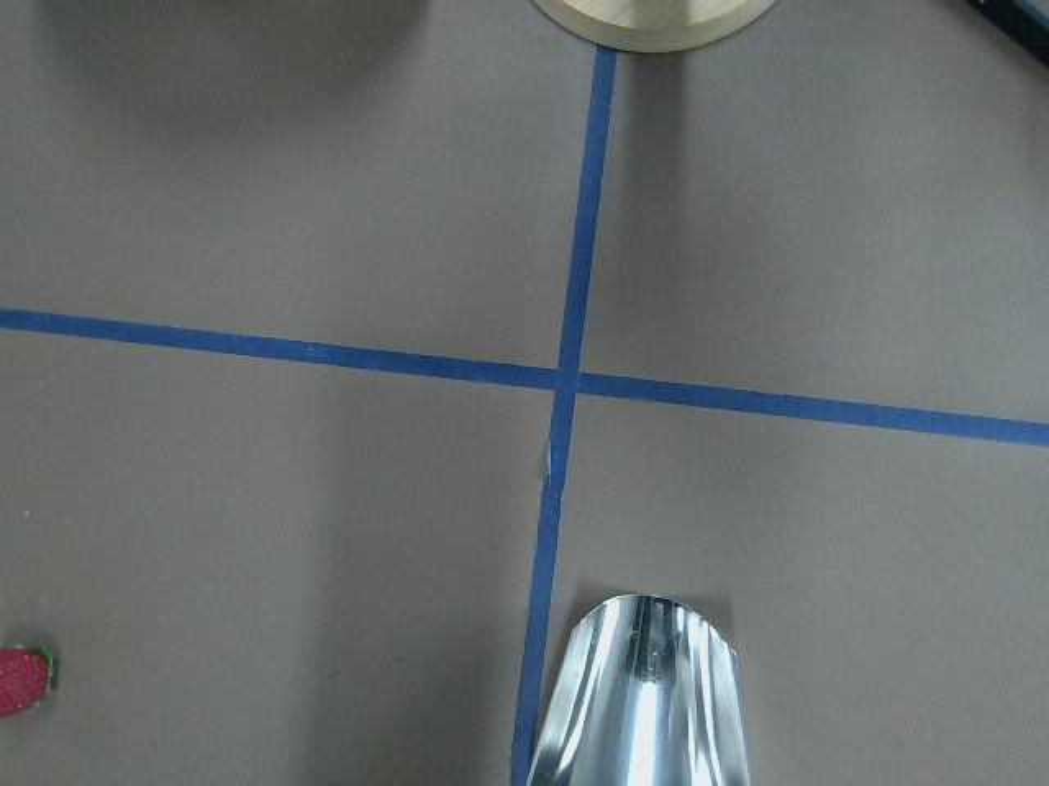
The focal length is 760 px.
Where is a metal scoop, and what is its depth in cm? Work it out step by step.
Position in the image: (643, 713)
Edges: (554, 691), (738, 691)
Apparent size = 738 − 554 = 184 px
Actual size ≈ 8.0 cm
Distance = focal length × actual size / apparent size = 760 × 8.0 / 184 = 33.0 cm
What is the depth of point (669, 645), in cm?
33.4
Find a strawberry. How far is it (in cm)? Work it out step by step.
Position in the image: (27, 670)
Edges: (27, 649), (27, 708)
Apparent size = 708 − 649 = 59 px
Actual size ≈ 2.7 cm
Distance = focal length × actual size / apparent size = 760 × 2.7 / 59 = 34.8 cm
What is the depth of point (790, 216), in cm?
34.6
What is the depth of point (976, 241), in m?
0.339
